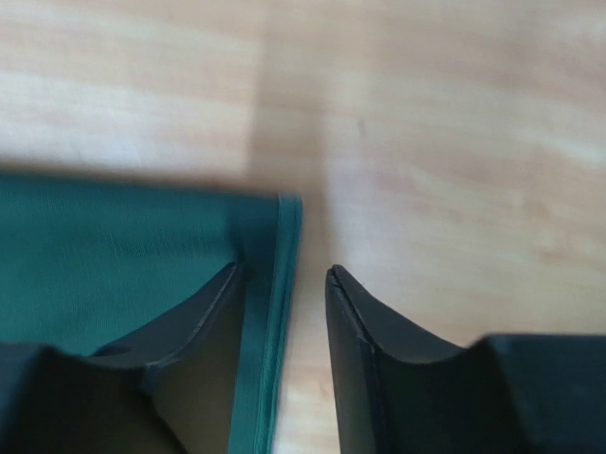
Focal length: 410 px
Operator: Compute the depth of the point at (488, 191) in camera coordinates.
Options: 6.3 in | 4.4 in | 3.1 in | 9.0 in
Robot: 6.3 in
Operator: Tell me the distance from the viewpoint to the point at (326, 67).
Options: 5.5 in | 3.7 in
Robot: 5.5 in
Operator: depth of the point at (301, 355)
Options: 14.7 in | 6.7 in
Robot: 6.7 in
Operator: So how far away from us is the point at (79, 311) in this picture?
Options: 1.7 in | 5.9 in | 2.6 in | 3.9 in
Robot: 5.9 in
Operator: If I'm looking through this camera, how far away is the point at (308, 299)?
Options: 6.4 in | 4.0 in
Robot: 6.4 in
Operator: What's the range from the camera to the point at (35, 98)?
Options: 3.1 in | 14.8 in | 5.2 in | 8.8 in
Robot: 5.2 in
Operator: What depth does the camera see the point at (409, 174) at?
Options: 6.1 in | 3.3 in
Robot: 6.1 in
Operator: Find the distance between the point at (301, 355) and the point at (79, 311).
Options: 1.6 in | 3.5 in | 7.6 in
Robot: 3.5 in
